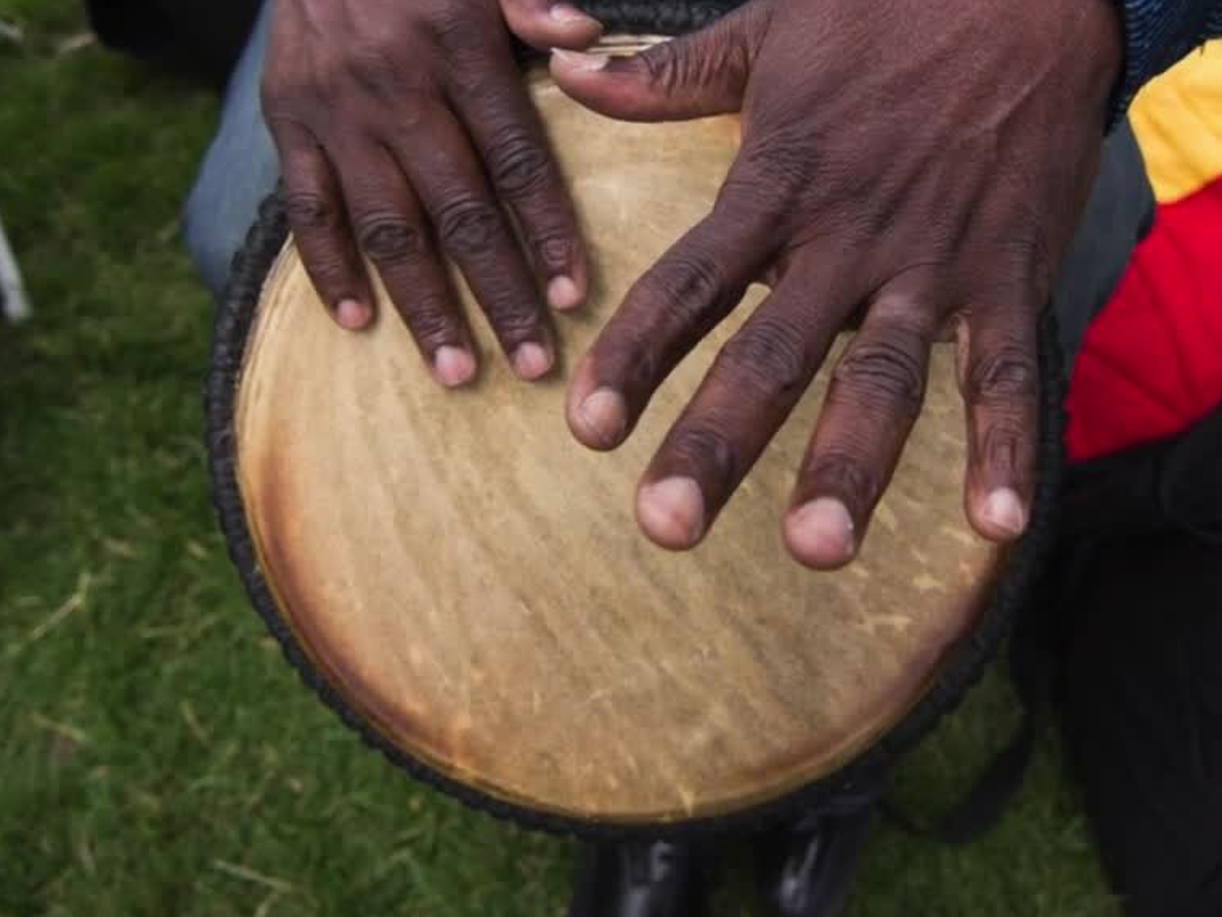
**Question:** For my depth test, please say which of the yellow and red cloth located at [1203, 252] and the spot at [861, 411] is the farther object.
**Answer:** the yellow and red cloth located at [1203, 252]

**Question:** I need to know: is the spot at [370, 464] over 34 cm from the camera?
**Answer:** yes

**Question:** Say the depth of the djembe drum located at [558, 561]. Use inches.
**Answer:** 24.4 in

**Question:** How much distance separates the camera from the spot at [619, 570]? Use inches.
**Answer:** 24.4 in

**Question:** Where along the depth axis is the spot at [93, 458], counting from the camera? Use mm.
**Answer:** 1137 mm

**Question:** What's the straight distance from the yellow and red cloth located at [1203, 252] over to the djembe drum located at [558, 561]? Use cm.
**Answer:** 47.9 cm

